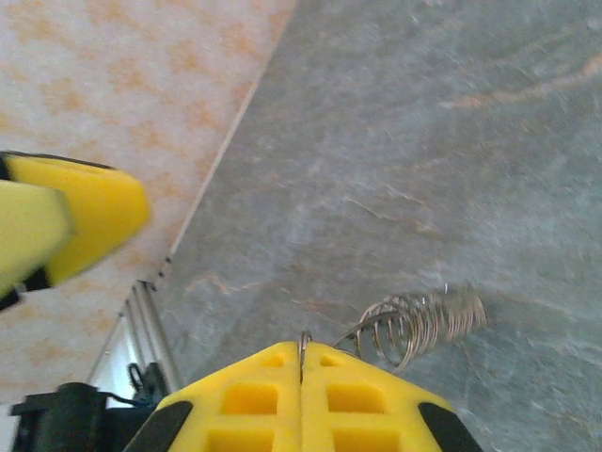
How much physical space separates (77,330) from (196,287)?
339mm

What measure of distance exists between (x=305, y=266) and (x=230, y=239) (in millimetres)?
159

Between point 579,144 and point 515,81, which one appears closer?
point 579,144

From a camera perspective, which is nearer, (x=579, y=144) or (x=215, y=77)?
(x=579, y=144)

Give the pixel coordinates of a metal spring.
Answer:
(422,325)

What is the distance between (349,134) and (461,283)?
0.632 ft

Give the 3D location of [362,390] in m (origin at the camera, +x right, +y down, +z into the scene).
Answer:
(0.011, 0.032, 0.071)

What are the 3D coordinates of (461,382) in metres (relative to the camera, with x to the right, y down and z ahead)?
(0.093, 0.095, 0.217)

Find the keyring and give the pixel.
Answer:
[303, 341]

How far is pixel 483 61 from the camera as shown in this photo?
27.8 cm

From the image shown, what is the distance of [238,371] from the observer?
75 mm

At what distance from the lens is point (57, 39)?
0.509m

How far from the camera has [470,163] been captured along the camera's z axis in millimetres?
259

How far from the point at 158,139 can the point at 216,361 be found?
395 mm

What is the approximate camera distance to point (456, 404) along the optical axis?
8.44 inches

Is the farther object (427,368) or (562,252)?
(427,368)

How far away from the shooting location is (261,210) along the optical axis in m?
0.445

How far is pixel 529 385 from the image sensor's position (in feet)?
0.630

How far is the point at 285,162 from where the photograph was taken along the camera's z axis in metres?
0.440
